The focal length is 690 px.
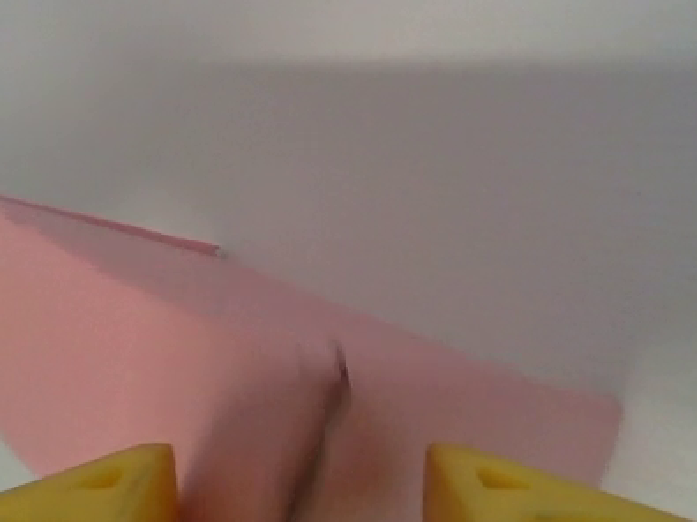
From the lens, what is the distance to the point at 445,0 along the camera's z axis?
218 millimetres

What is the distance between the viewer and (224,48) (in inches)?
11.28

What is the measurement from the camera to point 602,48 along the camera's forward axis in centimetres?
18.2

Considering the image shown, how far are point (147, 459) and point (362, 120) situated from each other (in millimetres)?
164

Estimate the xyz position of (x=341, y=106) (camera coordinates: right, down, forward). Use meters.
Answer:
(-0.003, -0.054, 0.236)

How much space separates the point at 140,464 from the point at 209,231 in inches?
7.47

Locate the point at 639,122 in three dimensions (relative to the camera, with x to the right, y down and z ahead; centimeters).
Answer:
(7.1, -3.4, 17.2)

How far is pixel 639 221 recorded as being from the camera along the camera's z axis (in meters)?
0.168

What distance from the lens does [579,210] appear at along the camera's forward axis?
0.581 feet

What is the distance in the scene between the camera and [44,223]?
0.154 metres

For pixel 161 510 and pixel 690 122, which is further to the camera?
pixel 690 122

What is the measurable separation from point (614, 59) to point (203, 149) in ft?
0.536

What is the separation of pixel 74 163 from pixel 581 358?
275 mm

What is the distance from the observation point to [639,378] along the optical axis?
0.161 m

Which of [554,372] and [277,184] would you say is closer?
[554,372]

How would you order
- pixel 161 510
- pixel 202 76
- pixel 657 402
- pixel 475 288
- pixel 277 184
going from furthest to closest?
pixel 202 76 > pixel 277 184 > pixel 475 288 > pixel 657 402 > pixel 161 510

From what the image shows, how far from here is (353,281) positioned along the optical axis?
21.7 centimetres

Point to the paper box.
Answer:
(138,335)
